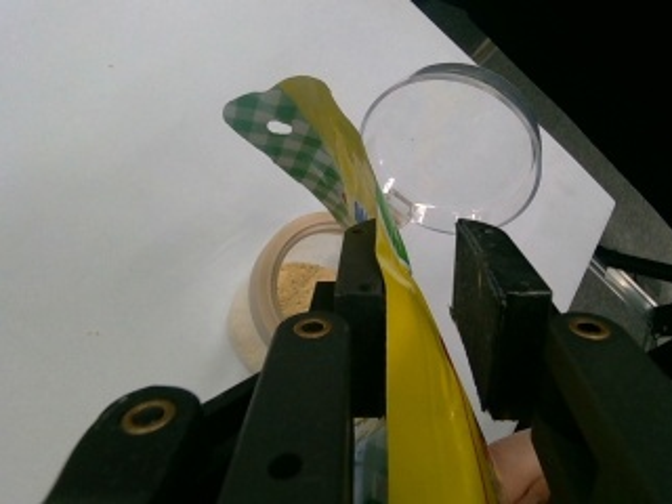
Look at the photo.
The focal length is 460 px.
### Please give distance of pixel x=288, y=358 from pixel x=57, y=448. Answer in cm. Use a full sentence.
The Euclidean distance from pixel x=288, y=358 to pixel x=57, y=448 measures 23.1 cm.

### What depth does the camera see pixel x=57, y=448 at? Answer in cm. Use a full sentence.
Pixel x=57, y=448 appears at a camera distance of 23.9 cm.

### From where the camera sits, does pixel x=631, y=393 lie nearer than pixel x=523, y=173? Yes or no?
yes

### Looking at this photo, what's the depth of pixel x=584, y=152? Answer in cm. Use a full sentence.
The distance from the camera to pixel x=584, y=152 is 132.8 cm.

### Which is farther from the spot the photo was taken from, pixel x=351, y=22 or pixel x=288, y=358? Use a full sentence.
For pixel x=351, y=22 versus pixel x=288, y=358, the deeper object is pixel x=351, y=22.

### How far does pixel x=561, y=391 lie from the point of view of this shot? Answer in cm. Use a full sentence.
The photo places pixel x=561, y=391 at a depth of 6.7 cm.

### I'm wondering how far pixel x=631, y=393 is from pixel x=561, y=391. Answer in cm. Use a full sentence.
The distance of pixel x=561, y=391 from pixel x=631, y=393 is about 1.1 cm.

